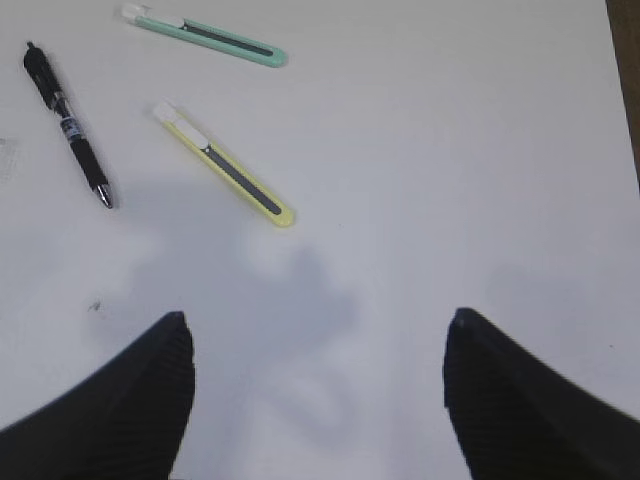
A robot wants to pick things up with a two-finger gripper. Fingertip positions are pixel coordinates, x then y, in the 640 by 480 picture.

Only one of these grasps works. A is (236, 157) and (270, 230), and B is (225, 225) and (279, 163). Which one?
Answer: B

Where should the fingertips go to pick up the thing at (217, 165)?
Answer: [[204, 184], [241, 150]]

